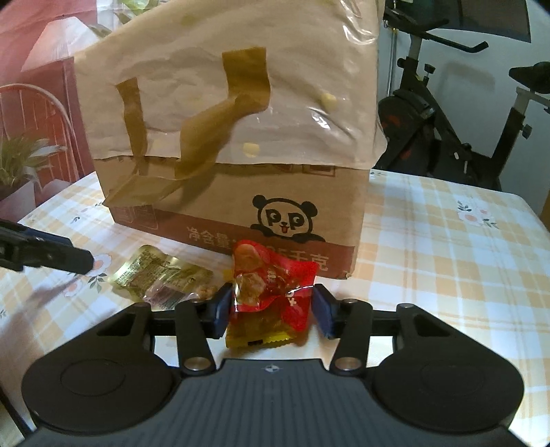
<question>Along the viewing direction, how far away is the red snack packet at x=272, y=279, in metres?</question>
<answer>0.137m</answer>
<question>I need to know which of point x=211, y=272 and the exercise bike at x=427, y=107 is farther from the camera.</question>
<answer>the exercise bike at x=427, y=107</answer>
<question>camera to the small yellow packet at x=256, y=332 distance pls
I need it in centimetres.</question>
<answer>14.0cm</answer>
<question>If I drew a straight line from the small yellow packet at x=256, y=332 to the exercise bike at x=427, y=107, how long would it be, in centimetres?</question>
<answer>117.5cm</answer>
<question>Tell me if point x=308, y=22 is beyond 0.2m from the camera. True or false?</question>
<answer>false</answer>
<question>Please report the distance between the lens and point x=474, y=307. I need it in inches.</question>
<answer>5.7in</answer>
